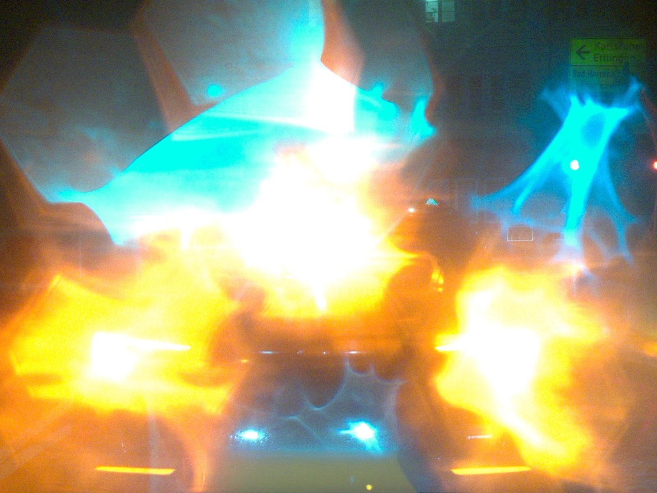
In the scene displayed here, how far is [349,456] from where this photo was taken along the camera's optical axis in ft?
15.6

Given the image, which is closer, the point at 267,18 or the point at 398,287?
the point at 398,287

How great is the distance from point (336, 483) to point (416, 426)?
340 millimetres

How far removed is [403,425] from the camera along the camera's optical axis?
4695mm

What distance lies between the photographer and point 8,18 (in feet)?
229

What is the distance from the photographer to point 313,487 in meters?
4.63

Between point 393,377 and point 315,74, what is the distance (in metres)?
45.5

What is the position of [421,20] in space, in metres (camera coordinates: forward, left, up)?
(49.14, -3.25, 7.83)

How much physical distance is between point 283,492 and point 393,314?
70 cm

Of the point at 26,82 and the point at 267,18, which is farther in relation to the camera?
the point at 26,82

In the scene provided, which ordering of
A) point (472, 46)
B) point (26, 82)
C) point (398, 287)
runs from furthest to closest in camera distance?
point (26, 82), point (472, 46), point (398, 287)

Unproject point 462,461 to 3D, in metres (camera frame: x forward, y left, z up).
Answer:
(4.68, -0.45, -0.71)

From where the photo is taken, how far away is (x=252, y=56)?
50.3m

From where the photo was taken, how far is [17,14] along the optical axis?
228ft

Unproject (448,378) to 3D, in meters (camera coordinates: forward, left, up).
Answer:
(4.83, -0.41, -0.45)

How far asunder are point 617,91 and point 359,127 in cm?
2372

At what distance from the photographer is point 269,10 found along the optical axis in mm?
50119

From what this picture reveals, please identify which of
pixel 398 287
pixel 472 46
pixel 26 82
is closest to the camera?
pixel 398 287

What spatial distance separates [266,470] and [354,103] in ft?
148

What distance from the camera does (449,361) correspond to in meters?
4.73

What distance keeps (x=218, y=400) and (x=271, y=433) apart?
0.73 ft

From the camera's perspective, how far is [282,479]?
4642mm

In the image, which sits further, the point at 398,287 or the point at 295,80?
the point at 295,80
